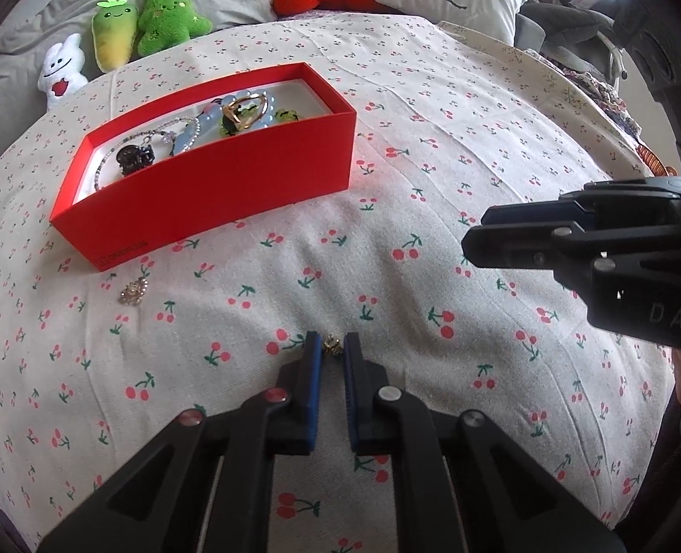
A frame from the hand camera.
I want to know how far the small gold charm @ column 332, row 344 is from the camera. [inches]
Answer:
about 4.6in
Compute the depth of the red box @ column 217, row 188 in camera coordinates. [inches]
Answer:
about 5.0in
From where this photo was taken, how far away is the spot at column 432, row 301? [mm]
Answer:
about 130mm
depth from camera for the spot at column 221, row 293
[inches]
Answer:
about 4.9in
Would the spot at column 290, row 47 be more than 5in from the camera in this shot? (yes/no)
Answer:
yes
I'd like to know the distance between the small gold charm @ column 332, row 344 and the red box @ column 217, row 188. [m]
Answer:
about 0.096m
